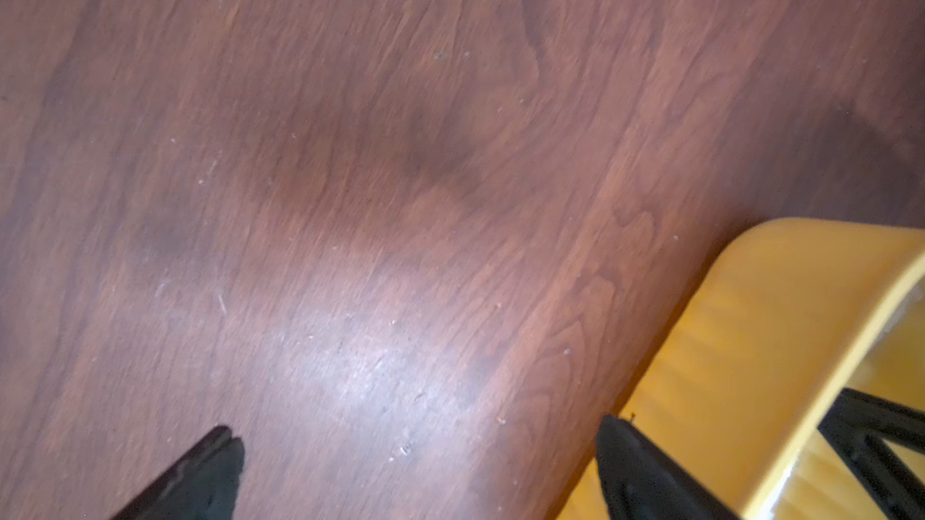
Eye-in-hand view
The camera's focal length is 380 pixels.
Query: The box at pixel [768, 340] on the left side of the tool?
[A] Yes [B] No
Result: [B]
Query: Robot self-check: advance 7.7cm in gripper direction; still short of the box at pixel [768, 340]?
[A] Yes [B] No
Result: [B]
